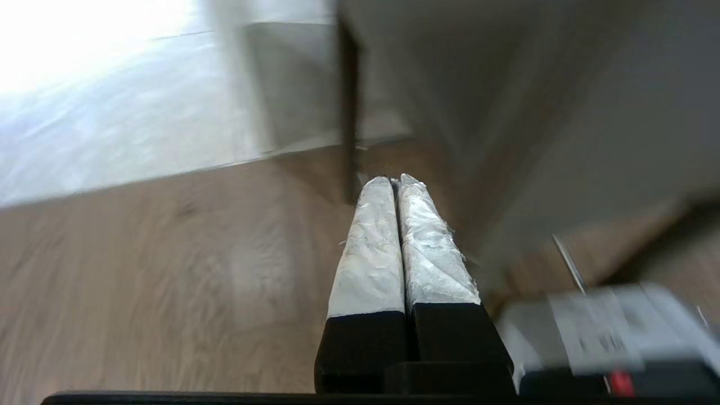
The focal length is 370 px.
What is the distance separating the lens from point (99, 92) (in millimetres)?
1106

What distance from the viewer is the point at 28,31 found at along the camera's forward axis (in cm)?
125.4

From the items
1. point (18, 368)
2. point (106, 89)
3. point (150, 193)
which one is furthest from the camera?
point (106, 89)

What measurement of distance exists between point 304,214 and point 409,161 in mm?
315

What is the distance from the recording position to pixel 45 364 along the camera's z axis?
29.09 inches

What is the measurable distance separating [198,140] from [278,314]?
1.773 feet

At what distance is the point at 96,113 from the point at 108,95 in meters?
0.07

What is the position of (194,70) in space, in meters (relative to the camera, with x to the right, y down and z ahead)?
(-0.523, -0.428, 1.157)

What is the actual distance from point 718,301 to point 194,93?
145.6 cm

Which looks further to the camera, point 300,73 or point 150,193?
point 300,73

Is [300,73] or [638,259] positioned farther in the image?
[300,73]

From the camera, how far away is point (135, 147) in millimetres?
999

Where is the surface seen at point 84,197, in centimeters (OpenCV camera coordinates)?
(-69.9, -1.9, 92.2)

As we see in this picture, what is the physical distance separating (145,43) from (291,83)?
543 mm

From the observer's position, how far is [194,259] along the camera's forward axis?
0.85 meters

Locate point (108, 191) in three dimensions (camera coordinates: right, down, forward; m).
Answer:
(-0.643, -0.035, 0.931)

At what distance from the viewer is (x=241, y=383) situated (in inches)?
28.40

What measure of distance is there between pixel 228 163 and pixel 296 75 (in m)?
0.38

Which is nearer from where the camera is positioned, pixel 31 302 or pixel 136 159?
pixel 31 302

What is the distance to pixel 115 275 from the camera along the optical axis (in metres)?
0.83

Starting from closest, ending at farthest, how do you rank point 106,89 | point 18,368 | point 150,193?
point 18,368 < point 150,193 < point 106,89

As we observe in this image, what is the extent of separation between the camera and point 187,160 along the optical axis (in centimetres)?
97.8

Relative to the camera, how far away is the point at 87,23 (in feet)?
4.20
